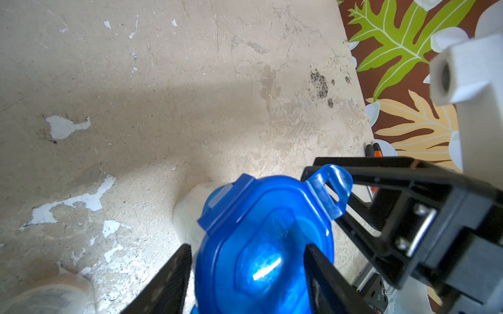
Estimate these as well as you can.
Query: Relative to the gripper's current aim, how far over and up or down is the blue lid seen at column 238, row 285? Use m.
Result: The move is 0.006 meters to the left and 0.003 meters down.
